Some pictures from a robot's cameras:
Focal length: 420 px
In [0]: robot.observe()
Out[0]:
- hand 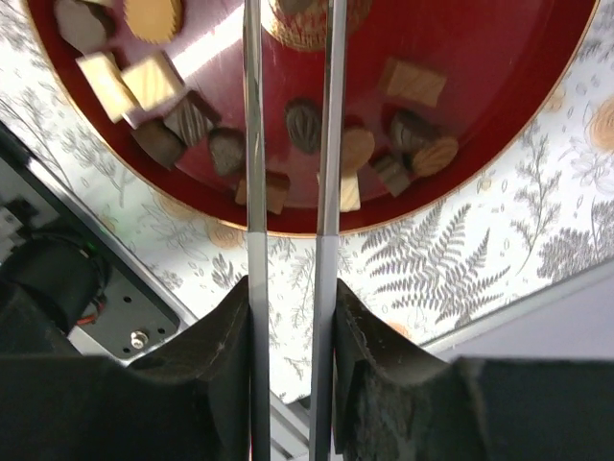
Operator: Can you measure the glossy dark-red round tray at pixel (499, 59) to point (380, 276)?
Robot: 17.5 cm.
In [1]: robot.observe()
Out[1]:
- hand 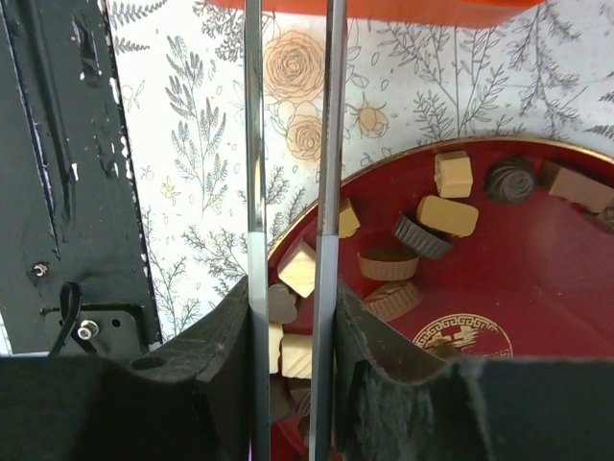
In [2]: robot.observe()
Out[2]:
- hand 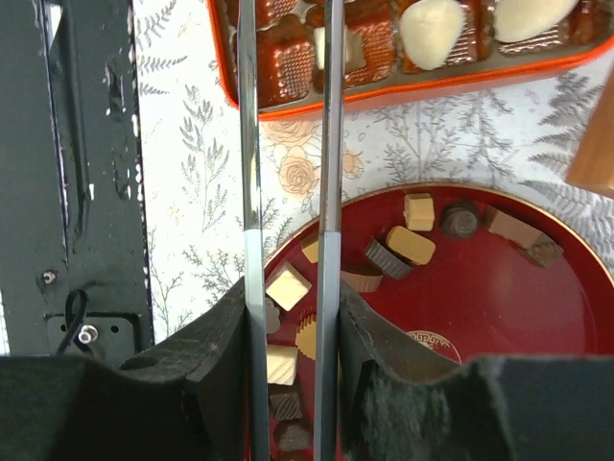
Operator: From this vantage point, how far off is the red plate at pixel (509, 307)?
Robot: 31.9 cm.
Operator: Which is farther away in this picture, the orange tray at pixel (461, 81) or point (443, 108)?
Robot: Point (443, 108).
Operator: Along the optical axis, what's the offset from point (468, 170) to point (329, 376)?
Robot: -19.1 cm.
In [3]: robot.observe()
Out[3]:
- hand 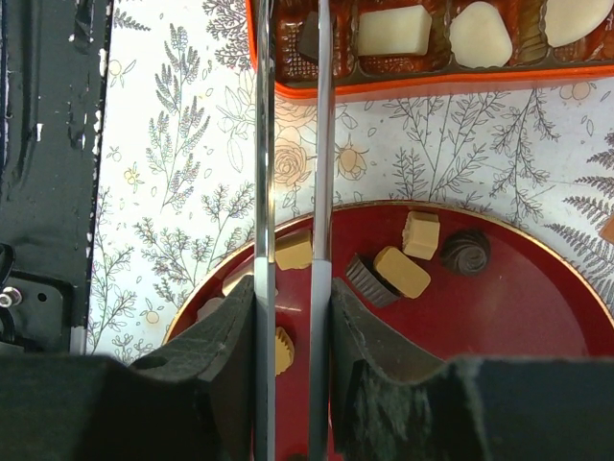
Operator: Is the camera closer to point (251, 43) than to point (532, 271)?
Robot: Yep.
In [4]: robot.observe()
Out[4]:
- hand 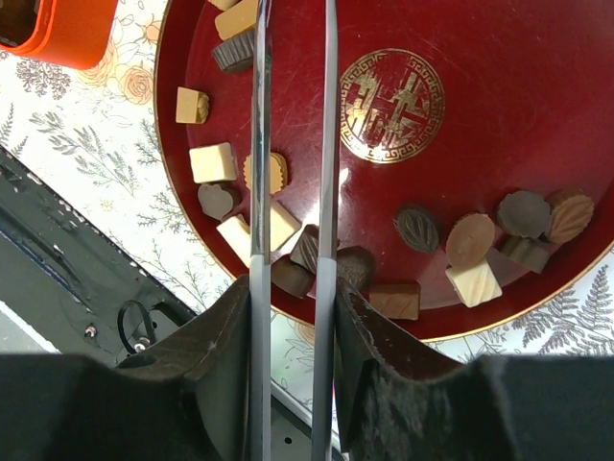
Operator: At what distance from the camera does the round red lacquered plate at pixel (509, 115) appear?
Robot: 25.4 cm.
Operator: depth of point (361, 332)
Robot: 9.4 cm.
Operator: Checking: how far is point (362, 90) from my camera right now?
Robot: 26.7 cm.
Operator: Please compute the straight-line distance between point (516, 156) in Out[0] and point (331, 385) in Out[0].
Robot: 24.8 cm.
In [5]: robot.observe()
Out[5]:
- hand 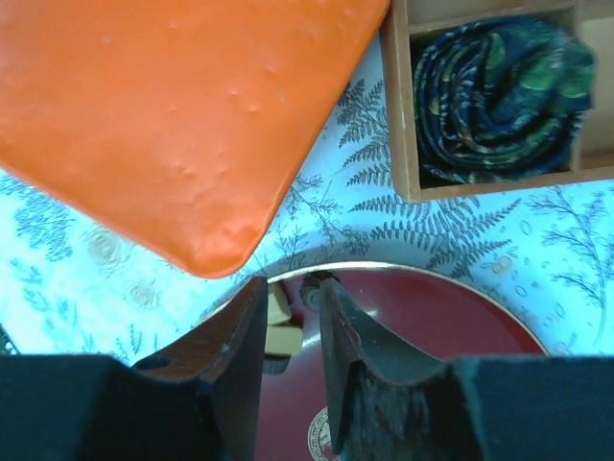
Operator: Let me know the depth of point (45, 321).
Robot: 30.5 cm.
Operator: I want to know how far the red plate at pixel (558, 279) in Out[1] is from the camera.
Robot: 26.5 cm.
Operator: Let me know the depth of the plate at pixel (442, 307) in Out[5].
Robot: 28.8 cm.
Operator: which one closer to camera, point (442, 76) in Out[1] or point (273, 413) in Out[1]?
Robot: Point (442, 76) in Out[1].
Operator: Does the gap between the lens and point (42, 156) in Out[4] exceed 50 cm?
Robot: Nope.
